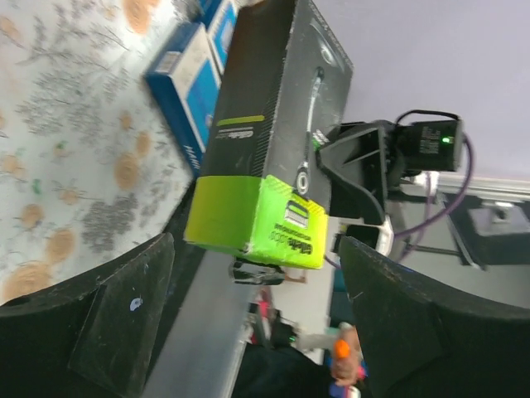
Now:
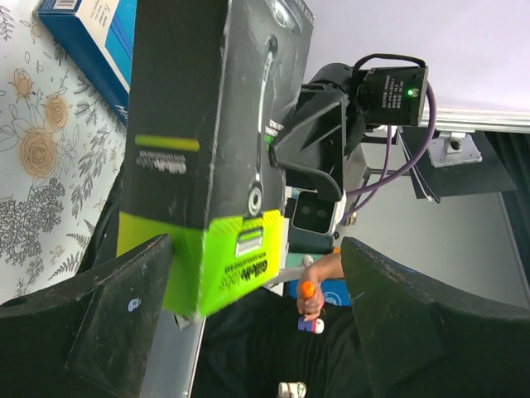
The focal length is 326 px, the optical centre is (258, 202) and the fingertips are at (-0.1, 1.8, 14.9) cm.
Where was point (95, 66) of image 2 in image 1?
[175, 114]
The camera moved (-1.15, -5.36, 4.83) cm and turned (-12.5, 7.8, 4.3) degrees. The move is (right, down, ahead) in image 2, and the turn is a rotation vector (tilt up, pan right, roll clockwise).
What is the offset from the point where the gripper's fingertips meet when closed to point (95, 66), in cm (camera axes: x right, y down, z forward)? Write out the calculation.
Same point in image 1: (175, 114)
Lens distortion: small
Without the rotation = (175, 114) rotated by (12.5, -7.8, -4.3) degrees = (105, 34)
Shift in y = 34 - 66 = -32 px
Pixels from centre = 34 - 202 = -168 px
Depth = (focal length * move down - pixels from centre * move ahead) / shift = (326 * (-5.36) - (-168) * 4.83) / (-32) = (-1747.36 - (-811.44)) / (-32) = -935.92 / (-32) = 29.2 cm
Right of the camera ≈ -14.7 cm
Down from the camera ≈ -12.3 cm
Offset = (right, down, depth) - fingertips = (-14.7, -12.3, 29.2) - (-0.1, 1.8, 14.9) = (-14.6, -14.1, 14.3) cm
Between the fingers? no
